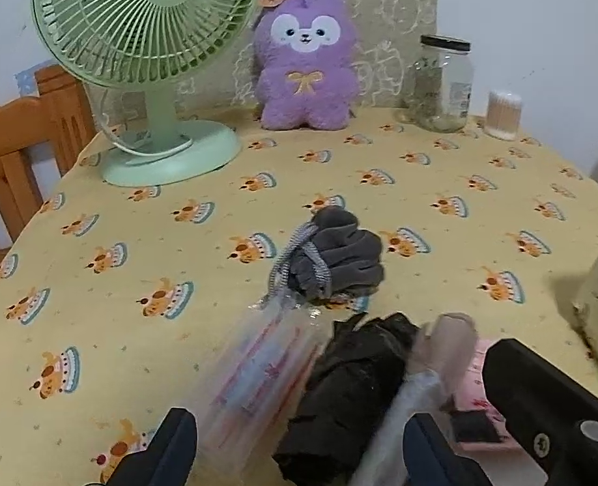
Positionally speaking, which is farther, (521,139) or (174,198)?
(521,139)

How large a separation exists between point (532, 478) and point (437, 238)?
8.39 inches

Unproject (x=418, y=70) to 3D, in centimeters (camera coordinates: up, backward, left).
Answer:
(25.1, -51.8, -16.6)

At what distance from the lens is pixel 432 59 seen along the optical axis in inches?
19.56

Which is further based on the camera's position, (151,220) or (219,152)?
(219,152)

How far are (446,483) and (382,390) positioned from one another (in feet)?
0.266

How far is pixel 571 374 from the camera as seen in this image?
0.194 m

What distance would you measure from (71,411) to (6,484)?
2.31 inches

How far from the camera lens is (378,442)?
13.8 centimetres

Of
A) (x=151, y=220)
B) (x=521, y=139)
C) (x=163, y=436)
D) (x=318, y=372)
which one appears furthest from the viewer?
(x=521, y=139)

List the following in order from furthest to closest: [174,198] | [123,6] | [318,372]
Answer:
[174,198] → [123,6] → [318,372]

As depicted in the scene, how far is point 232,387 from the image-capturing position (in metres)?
0.174

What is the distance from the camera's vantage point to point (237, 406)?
0.553 feet

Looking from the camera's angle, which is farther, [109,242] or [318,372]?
[109,242]

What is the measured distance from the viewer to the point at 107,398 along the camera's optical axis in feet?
0.619

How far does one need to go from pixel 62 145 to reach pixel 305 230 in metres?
0.528

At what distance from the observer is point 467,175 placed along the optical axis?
0.417 m

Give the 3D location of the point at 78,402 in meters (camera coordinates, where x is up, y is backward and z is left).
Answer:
(-0.083, -0.185, 0.123)

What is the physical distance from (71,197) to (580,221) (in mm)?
547

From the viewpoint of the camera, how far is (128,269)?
11.15 inches

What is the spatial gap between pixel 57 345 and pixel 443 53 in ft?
1.812

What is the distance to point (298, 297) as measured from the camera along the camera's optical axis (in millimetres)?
226

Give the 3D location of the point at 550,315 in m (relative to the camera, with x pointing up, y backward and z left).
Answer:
(-0.043, -0.237, -0.175)
